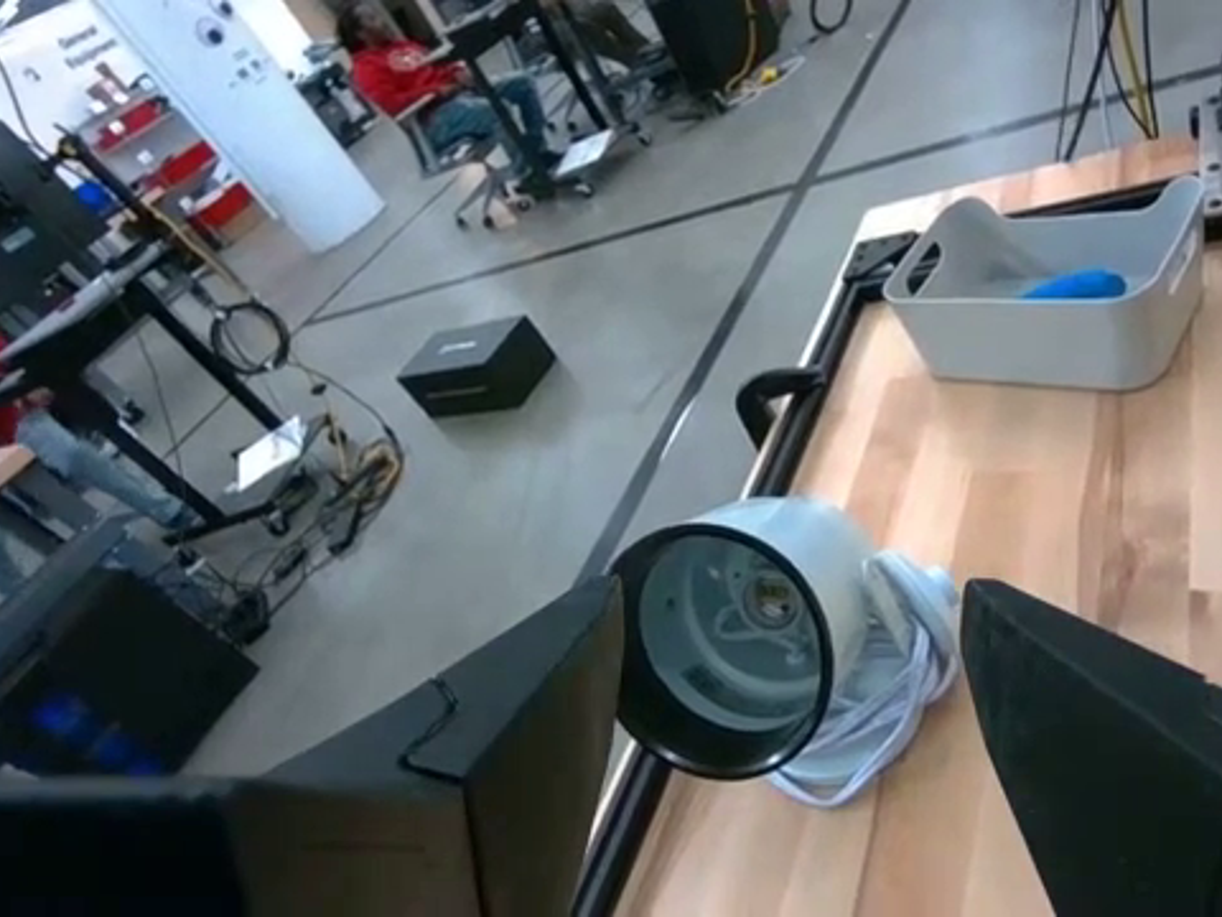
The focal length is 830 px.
10 cm of clearance, enough for the white bin seen at <991, 334>? Format: JSON Answer: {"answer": false}
How far does the camera sit from the white bin seen at <991, 334>? Measure in cm. Format: JSON Answer: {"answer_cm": 57.4}
